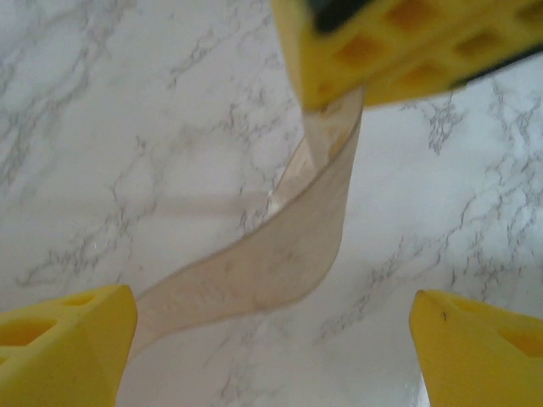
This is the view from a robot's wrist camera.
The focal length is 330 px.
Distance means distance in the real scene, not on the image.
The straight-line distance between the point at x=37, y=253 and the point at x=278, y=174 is 19.7 centimetres.
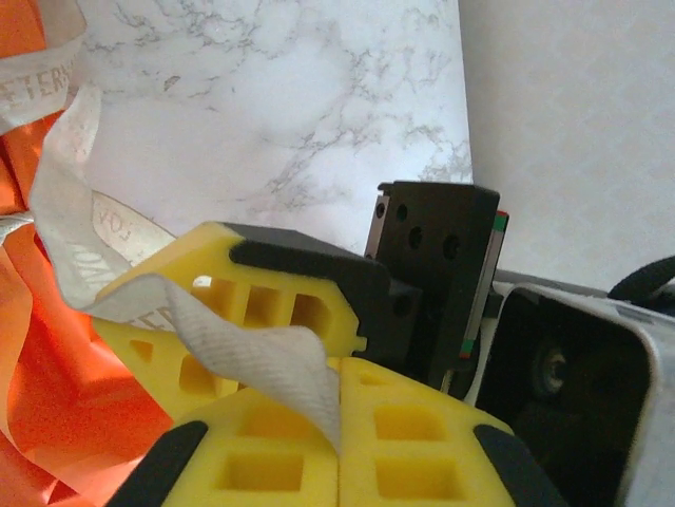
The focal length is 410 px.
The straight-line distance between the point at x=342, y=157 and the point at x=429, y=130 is 16.6 centimetres.
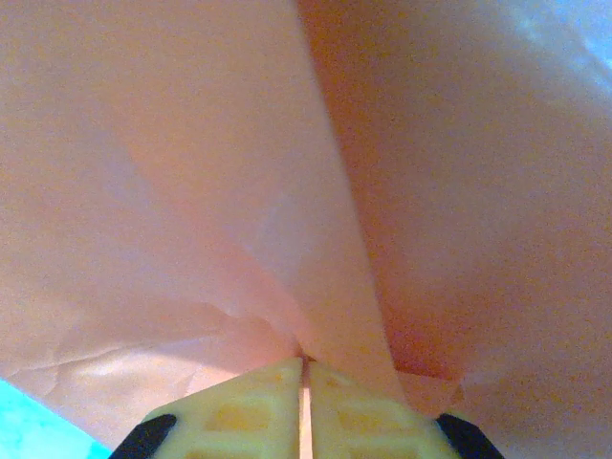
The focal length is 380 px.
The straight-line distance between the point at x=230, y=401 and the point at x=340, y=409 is 2.1 centimetres.
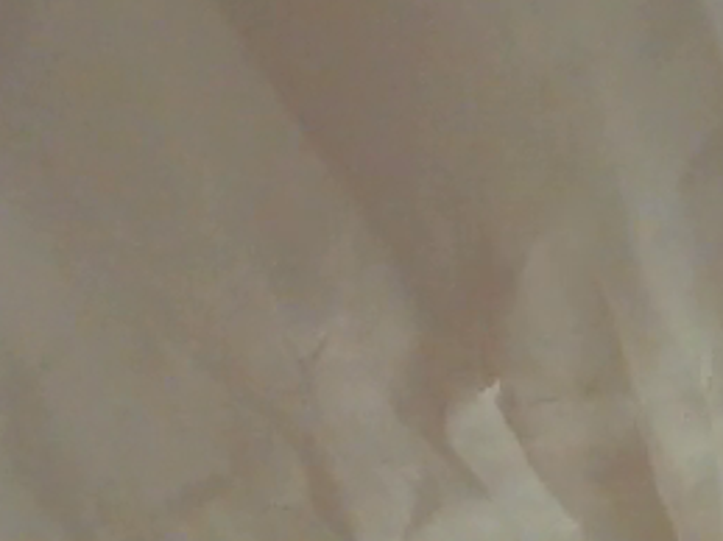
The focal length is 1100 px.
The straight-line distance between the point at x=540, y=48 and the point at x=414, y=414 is 4.5 centimetres.
